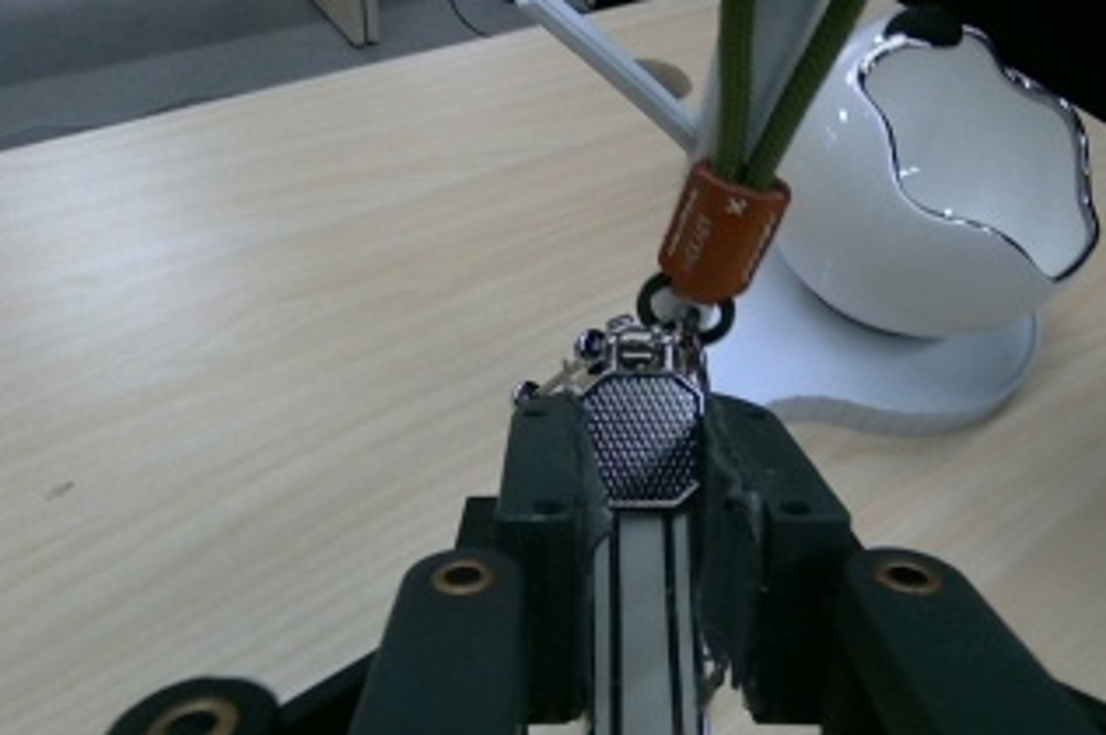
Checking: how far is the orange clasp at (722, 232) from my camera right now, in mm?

It's roughly 181 millimetres from the lens.

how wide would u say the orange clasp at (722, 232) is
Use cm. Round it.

Maybe 2 centimetres.

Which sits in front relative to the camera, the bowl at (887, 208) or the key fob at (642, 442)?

The key fob is the nearer one.

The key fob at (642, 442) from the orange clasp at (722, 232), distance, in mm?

The distance is about 90 millimetres.

